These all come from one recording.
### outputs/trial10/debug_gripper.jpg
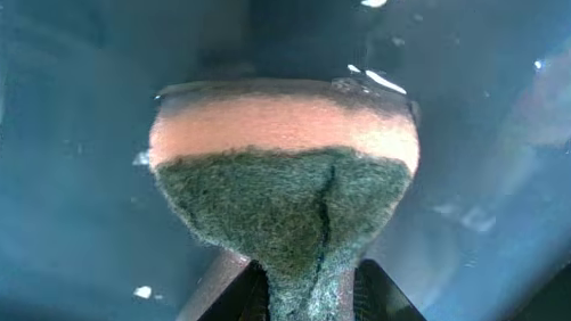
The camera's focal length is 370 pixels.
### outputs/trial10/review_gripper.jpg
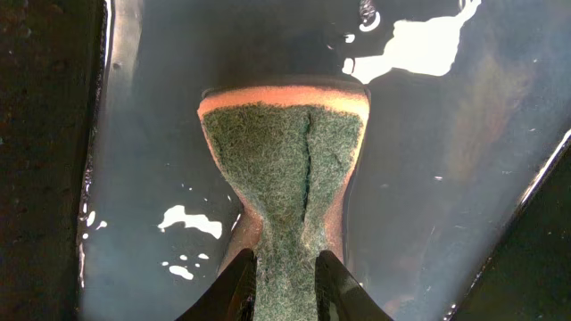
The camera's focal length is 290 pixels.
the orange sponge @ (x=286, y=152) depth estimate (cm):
8.6
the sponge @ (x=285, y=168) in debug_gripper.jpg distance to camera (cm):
7.3
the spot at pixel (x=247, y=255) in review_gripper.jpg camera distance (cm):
8.6
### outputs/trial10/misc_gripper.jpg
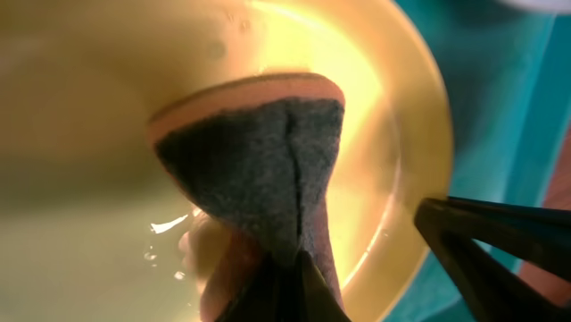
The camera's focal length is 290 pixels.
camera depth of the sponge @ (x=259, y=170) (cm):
8.4
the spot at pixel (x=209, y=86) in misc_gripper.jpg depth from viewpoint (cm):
9.0
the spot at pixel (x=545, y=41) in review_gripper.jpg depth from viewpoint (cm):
9.5
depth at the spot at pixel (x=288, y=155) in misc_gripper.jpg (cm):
8.6
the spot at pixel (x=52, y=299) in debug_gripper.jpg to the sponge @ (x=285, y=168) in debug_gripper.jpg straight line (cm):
10.0
